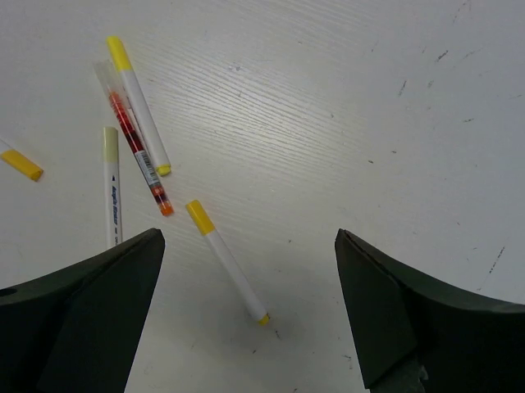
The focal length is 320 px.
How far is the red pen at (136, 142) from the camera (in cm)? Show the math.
Real span ≈ 14.4 cm
Endpoints: (101, 62), (169, 214)
Span in the image = √((169 - 101)² + (214 - 62)²) = 167 px
Distance from the camera = focal length × real span / span in the image = 320 × 14.4 / 167 = 27.6 cm
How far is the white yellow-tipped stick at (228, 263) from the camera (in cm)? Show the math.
Real span ≈ 12.3 cm
Endpoints: (190, 202), (265, 323)
Span in the image = √((265 - 190)² + (323 - 202)²) = 142 px
Distance from the camera = focal length × real span / span in the image = 320 × 12.3 / 142 = 27.7 cm
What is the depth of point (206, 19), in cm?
27.3
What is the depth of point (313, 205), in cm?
27.9
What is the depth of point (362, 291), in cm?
11.2
